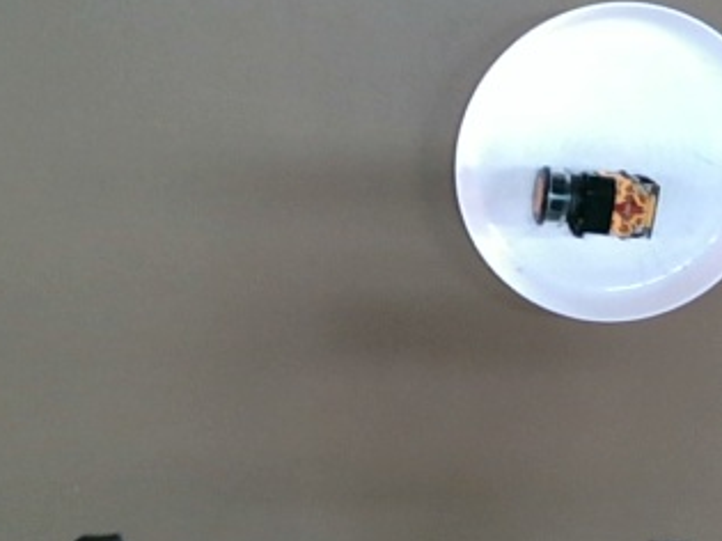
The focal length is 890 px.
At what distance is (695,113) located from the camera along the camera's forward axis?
0.489m

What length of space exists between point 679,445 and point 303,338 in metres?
0.248

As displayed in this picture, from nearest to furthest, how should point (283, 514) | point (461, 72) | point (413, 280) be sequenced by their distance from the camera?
point (461, 72)
point (413, 280)
point (283, 514)

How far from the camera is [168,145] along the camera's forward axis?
0.525 m

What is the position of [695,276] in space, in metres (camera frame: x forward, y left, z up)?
(0.507, -0.198, -0.003)

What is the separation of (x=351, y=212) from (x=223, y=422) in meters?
0.160

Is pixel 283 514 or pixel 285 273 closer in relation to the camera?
pixel 285 273

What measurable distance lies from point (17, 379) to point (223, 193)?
0.179 metres

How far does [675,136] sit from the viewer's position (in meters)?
0.495

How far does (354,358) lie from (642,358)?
179mm

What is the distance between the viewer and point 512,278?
1.691 feet

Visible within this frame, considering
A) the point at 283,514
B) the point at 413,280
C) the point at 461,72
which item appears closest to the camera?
the point at 461,72

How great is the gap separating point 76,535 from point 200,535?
81mm

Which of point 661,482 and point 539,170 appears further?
point 661,482

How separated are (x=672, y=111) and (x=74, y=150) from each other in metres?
0.346

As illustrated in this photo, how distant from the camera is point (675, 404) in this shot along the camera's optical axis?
0.546 m

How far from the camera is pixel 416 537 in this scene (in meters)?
0.586

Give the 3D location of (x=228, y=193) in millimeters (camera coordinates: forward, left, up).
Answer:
(531, 77, 46)

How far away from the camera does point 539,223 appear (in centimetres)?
50.1

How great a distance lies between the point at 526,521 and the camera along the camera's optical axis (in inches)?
22.69

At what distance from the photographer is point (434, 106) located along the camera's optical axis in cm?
50.7

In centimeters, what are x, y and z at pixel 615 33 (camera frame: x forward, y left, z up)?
(47.9, -14.2, 13.3)
